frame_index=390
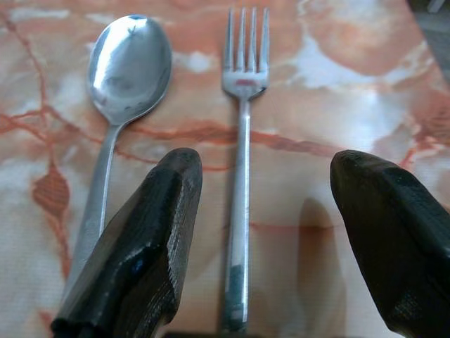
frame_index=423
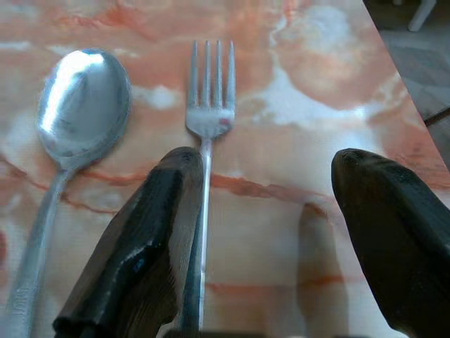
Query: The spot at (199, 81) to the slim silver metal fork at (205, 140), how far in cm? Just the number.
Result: 4.3
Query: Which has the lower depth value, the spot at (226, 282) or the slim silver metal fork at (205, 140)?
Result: spot at (226, 282)
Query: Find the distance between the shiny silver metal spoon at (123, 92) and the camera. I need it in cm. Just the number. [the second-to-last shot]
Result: 13.0
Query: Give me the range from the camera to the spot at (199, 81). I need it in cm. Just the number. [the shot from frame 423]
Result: 15.3
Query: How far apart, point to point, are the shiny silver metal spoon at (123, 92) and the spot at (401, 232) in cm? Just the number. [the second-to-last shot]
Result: 11.9
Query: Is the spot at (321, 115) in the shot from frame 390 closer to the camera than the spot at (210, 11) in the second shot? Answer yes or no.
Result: Yes
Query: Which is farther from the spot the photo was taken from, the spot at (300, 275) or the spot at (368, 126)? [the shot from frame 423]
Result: spot at (368, 126)
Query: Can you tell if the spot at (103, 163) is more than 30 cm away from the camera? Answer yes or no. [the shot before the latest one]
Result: No
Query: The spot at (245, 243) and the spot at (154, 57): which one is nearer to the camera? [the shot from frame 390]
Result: spot at (245, 243)
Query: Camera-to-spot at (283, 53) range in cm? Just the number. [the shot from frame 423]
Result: 16.9
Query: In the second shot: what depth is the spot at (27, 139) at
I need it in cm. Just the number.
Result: 13.5
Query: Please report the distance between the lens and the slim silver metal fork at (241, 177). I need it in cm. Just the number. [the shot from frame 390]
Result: 11.9
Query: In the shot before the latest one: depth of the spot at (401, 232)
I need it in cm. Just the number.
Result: 6.2
